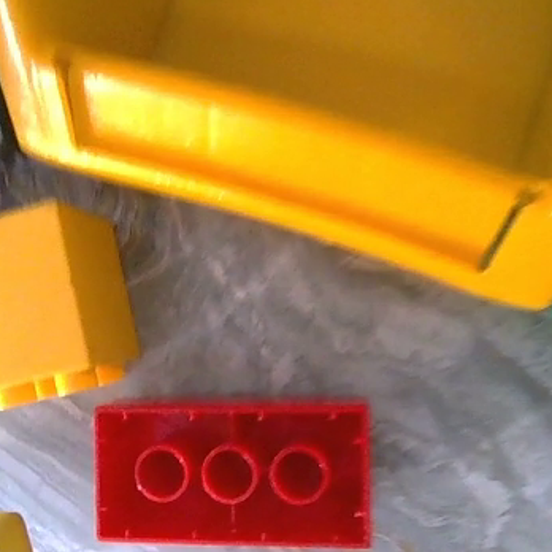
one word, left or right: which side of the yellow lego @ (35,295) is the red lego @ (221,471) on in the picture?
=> right
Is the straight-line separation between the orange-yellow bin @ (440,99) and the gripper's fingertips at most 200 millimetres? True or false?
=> True
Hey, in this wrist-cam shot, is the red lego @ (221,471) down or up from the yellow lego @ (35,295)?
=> down
